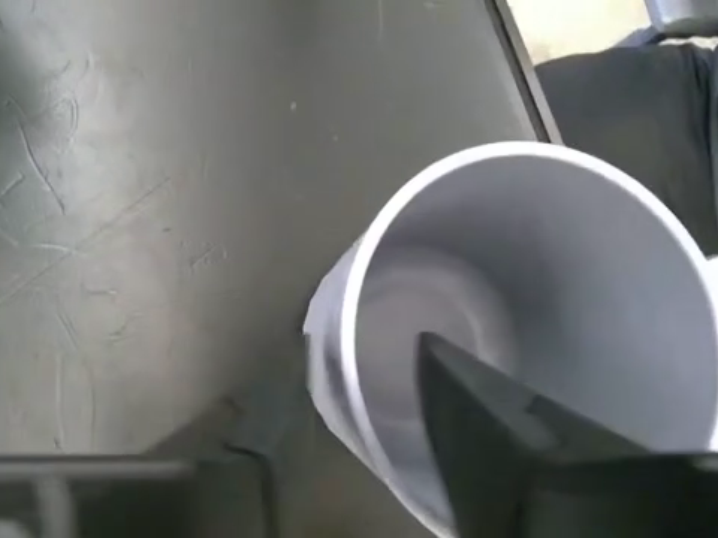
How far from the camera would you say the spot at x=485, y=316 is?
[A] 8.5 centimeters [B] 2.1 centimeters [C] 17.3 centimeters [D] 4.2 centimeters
C
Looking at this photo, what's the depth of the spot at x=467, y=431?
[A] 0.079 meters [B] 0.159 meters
A
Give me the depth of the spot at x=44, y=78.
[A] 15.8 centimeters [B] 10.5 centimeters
A
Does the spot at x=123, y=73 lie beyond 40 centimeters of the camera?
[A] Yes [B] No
B
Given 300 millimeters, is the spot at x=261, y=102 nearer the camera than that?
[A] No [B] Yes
B
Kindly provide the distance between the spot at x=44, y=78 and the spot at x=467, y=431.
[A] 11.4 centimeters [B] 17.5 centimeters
B
